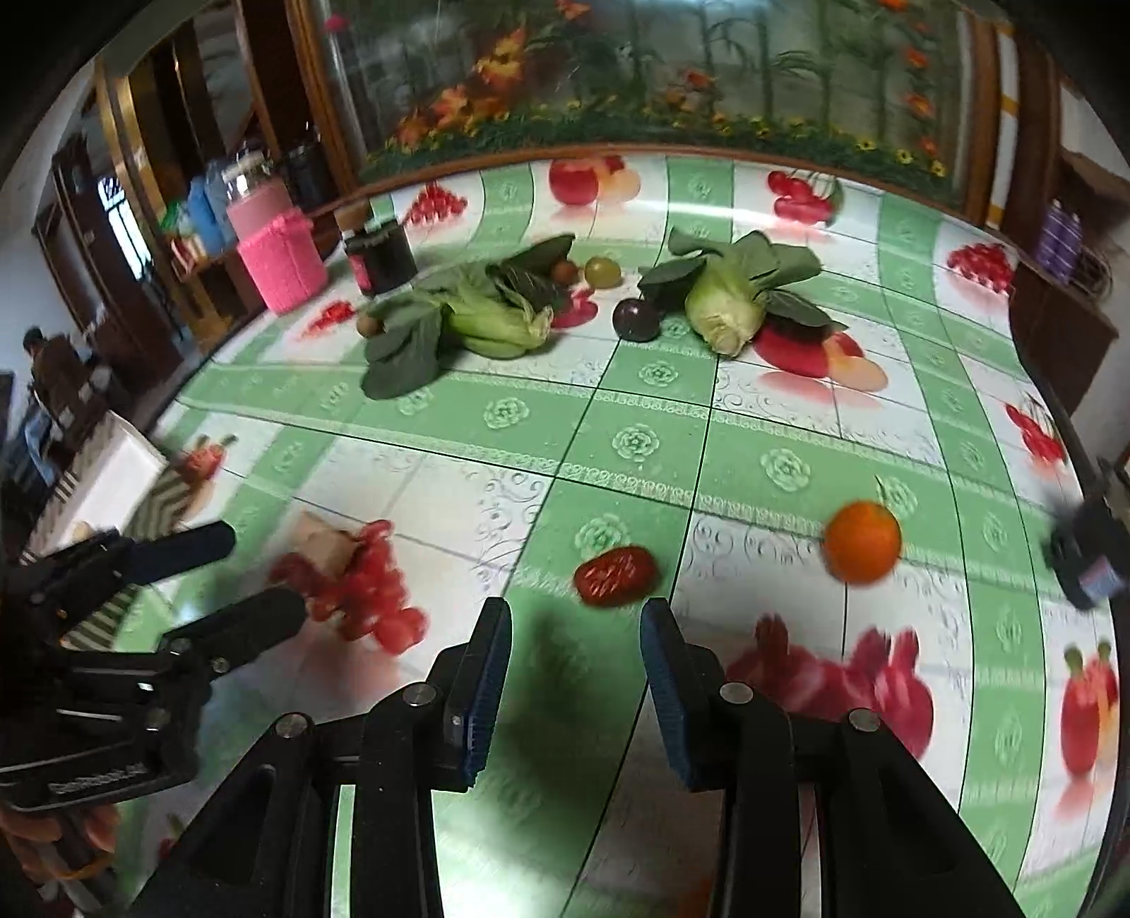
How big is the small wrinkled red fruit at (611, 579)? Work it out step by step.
True span: about 2.9 cm
Endpoints: (575, 592), (658, 564)
Span in the image = sqrt((658 - 575)^2 + (592 - 564)^2) = 88 px
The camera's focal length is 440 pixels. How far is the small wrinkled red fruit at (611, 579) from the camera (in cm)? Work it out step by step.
Distance = focal length * true span / span in the image = 440 * 2.9 / 88 = 14.5 cm
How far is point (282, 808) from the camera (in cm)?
4.4
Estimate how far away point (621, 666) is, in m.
0.138
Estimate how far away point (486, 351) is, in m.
0.239
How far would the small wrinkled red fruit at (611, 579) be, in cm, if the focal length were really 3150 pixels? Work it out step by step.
Distance = focal length * true span / span in the image = 3150 * 2.9 / 88 = 103.8 cm
